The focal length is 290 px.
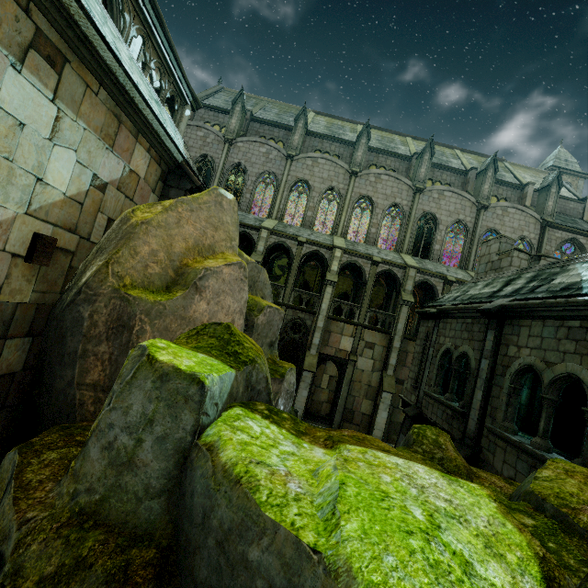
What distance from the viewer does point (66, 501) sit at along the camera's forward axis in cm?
213

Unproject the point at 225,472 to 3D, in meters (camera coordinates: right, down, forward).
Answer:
(-0.44, 1.14, 1.87)

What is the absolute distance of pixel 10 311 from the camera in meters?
4.72

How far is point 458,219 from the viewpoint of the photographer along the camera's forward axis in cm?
2684

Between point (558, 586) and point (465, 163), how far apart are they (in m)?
38.0

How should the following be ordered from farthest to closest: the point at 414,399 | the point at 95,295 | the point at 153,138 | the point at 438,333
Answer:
the point at 414,399, the point at 438,333, the point at 153,138, the point at 95,295

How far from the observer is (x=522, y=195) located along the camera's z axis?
30562mm

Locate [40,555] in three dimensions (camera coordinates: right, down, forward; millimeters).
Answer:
(-1623, 1676, 1885)

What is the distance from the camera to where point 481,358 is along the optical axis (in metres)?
8.94

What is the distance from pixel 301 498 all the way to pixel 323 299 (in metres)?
20.9

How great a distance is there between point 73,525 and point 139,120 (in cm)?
705

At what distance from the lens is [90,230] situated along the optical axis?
5.97 meters

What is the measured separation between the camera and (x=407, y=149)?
3284cm

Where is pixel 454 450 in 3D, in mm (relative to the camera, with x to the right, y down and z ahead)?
(2867, 2801, 5258)

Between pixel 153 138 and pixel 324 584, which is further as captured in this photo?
pixel 153 138

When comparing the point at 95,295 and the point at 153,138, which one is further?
the point at 153,138

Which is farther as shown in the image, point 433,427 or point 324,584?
point 433,427

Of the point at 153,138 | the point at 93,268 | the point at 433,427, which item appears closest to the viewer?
the point at 93,268

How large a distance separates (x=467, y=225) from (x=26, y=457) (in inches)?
1230

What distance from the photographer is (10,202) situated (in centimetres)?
429

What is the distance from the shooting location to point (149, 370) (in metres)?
2.46

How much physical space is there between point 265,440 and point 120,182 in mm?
6588

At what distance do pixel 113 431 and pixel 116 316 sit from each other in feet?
7.13
